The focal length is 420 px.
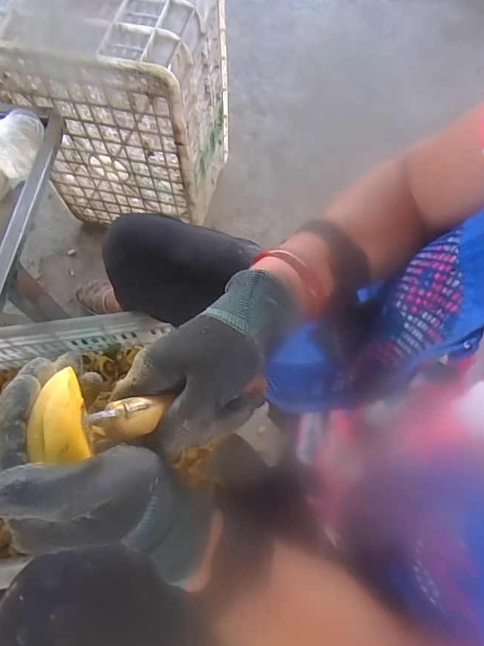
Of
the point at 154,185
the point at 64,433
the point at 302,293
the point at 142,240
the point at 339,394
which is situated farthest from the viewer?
the point at 154,185

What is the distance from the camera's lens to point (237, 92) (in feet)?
4.131

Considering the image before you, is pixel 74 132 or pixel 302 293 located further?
pixel 74 132

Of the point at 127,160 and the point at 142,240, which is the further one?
the point at 127,160

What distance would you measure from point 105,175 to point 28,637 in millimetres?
765

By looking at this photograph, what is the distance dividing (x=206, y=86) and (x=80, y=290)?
54.1 cm

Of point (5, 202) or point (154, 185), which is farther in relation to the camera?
point (154, 185)

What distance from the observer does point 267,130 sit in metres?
1.324

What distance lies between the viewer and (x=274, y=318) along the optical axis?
0.300 metres

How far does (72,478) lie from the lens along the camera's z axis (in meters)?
0.205

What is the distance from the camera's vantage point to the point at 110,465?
220mm

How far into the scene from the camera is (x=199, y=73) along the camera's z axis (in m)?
0.715

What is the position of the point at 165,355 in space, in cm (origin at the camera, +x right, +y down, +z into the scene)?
(-4.8, 1.9, 26.3)

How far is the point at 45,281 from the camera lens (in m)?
1.016

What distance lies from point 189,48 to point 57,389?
0.634 m

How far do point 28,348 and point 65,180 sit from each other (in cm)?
40.8

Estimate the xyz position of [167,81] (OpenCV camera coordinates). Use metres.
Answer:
(-0.112, -0.365, 0.588)

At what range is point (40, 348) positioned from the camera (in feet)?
2.399

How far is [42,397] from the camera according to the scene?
23.3 cm

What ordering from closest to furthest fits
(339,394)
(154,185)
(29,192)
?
(339,394) < (29,192) < (154,185)

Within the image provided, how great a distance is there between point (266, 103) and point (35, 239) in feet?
2.877

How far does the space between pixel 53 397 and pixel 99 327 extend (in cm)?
48.7

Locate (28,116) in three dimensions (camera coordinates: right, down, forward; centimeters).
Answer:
(-31.9, -30.9, 58.0)
